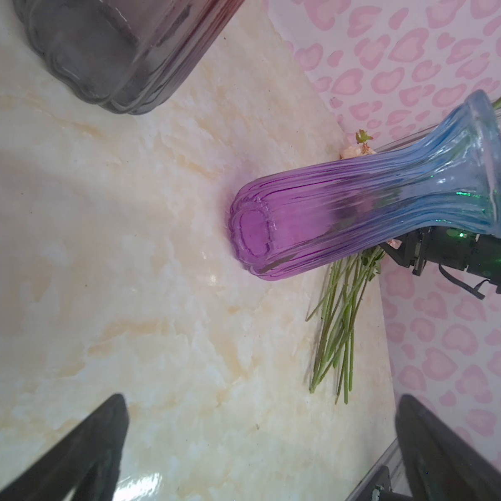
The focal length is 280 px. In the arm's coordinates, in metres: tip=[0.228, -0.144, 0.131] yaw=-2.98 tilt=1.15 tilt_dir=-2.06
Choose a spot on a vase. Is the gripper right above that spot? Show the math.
Vase: at (312, 214)
Spot straight below the gripper: (81, 391)
Offset right in the picture ~ 0.125 m
Offset up in the picture ~ 0.128 m
Picture right, in the arm's axes = (cos(yaw), sin(yaw)) = (cos(-2.98), sin(-2.98)) = (-0.987, -0.161)
Picture up, in the arm's axes = (-sin(yaw), cos(yaw)) = (0.161, -0.987)
Move = offset right * picture right + offset up * picture up = 0.125 * (-0.987, -0.161) + 0.128 * (0.161, -0.987) = (-0.103, -0.146) m
New position = tip + move = (0.228, -0.144) + (-0.103, -0.146) = (0.125, -0.290) m
Length of the move = sqrt((-0.103)**2 + (-0.146)**2) = 0.179 m
Lined up (within 0.02 m)? 0.179 >= 0.02, so no
